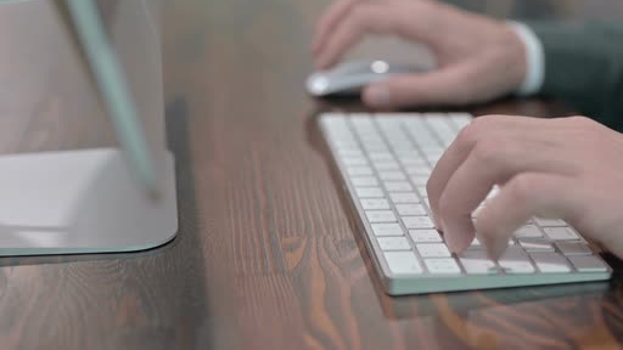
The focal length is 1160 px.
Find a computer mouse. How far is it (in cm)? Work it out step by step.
Pixel: (355, 77)
Endpoints: (307, 86), (427, 67)
Apparent size = √((427 − 307)² + (86 − 67)²) = 121 px
Real size ≈ 9.9 cm
Depth = focal length × real size ÷ apparent size = 1160 × 9.9 ÷ 121 = 94.9 cm
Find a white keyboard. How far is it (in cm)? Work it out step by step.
Pixel: (408, 220)
Endpoints: (320, 125), (605, 278)
Apparent size = √((605 − 320)² + (278 − 125)²) = 323 px
Real size ≈ 19.3 cm
Depth = focal length × real size ÷ apparent size = 1160 × 19.3 ÷ 323 = 69.3 cm
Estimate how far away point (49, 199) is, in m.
0.716
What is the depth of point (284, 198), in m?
0.751
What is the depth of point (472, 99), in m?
0.934
